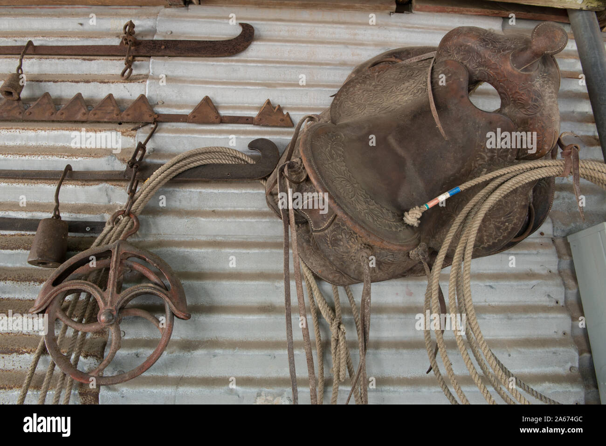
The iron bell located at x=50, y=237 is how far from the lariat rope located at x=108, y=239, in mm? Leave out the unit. 124
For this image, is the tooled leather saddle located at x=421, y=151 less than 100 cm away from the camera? Yes.
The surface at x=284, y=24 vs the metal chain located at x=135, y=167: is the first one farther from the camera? Yes.
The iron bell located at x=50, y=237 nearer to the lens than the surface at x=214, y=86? Yes.
